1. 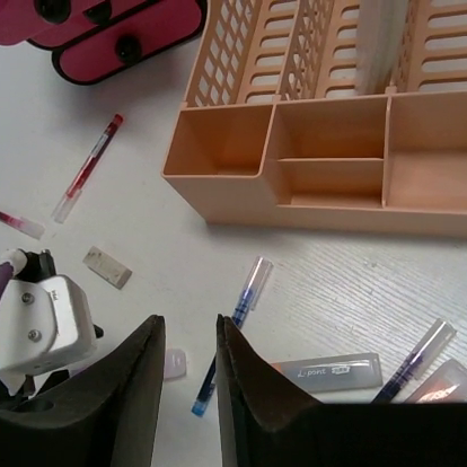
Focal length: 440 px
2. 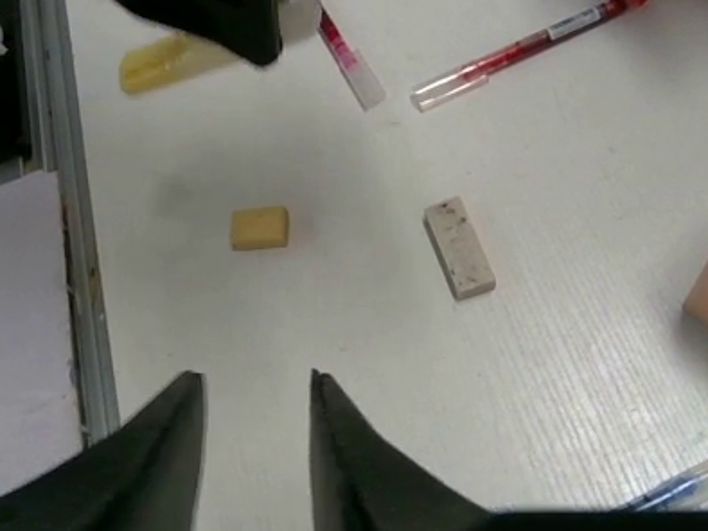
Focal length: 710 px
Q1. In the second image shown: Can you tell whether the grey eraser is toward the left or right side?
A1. right

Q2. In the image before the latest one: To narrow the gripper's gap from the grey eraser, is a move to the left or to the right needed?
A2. left

